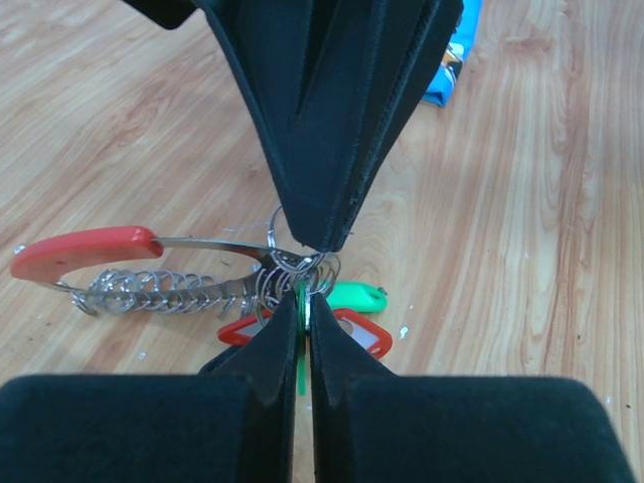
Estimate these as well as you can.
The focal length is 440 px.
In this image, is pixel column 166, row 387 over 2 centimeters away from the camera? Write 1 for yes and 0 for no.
1

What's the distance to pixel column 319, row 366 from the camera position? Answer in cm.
Its depth is about 8.4 centimeters.

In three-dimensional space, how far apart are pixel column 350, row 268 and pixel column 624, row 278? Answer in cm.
I'd say 15.4 centimeters.

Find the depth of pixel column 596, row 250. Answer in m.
About 0.258 meters.

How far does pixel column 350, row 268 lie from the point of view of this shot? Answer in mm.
That's 243 millimeters.

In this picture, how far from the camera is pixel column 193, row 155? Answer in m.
I'd estimate 0.295 meters.

